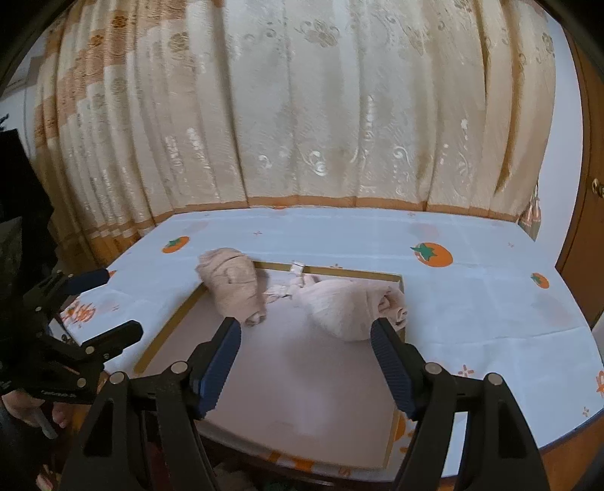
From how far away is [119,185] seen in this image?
2.235ft

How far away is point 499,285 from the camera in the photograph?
0.952 feet

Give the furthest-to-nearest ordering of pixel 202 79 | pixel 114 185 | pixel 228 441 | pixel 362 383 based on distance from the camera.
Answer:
pixel 114 185
pixel 202 79
pixel 362 383
pixel 228 441

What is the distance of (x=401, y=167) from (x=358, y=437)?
1.765 ft

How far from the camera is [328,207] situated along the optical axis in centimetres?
61.1

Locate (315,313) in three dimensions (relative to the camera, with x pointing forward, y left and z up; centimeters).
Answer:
(27.6, -1.3, -6.5)

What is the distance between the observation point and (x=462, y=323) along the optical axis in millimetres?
253

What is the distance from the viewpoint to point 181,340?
282mm

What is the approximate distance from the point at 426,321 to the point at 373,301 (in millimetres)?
109

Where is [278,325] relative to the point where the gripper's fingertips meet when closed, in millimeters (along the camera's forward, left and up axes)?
(171, 37, -51)

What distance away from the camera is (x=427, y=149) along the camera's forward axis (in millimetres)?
449

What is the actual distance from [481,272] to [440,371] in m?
0.37

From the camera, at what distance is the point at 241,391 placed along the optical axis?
22.3 centimetres

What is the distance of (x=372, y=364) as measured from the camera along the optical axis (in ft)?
0.77

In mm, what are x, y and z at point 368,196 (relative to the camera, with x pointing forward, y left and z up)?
(567, -164, 163)

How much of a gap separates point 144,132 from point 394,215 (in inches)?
32.56

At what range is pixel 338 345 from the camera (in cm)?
26.5

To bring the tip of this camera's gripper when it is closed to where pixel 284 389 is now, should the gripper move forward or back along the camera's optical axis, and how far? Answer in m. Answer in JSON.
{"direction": "forward", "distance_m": 0.094}

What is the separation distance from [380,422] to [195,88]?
78.6 centimetres

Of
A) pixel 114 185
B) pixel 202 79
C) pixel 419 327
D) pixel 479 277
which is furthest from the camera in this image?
pixel 114 185

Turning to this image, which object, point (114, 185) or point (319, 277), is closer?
point (319, 277)

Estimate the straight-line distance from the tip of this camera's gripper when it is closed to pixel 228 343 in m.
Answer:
0.05

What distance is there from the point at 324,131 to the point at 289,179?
163 mm

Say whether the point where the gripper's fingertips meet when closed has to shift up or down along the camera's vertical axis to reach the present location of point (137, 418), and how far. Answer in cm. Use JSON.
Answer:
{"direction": "down", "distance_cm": 2.4}

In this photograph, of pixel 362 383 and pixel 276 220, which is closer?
pixel 362 383

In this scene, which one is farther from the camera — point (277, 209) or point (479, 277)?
point (277, 209)

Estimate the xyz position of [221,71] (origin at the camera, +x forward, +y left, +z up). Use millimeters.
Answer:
(428, 219, 494)
